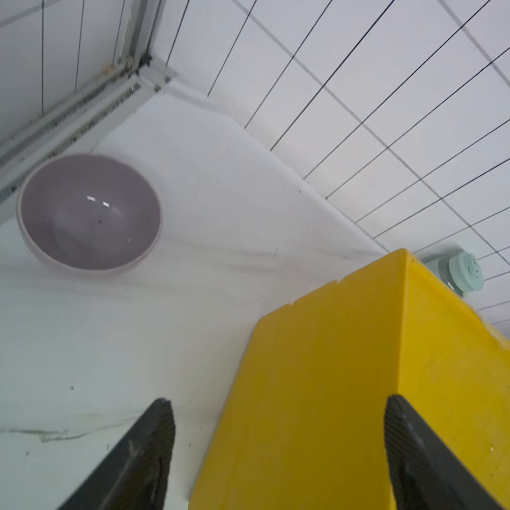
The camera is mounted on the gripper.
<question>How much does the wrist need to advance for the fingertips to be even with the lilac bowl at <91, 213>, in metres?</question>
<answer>Roughly 0.238 metres.</answer>
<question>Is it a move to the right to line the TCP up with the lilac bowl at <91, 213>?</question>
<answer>no</answer>
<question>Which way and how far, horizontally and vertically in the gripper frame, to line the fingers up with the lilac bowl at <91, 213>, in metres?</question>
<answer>0.188 metres to the left / 0.046 metres down.</answer>
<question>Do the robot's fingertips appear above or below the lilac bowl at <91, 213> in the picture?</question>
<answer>Below.</answer>
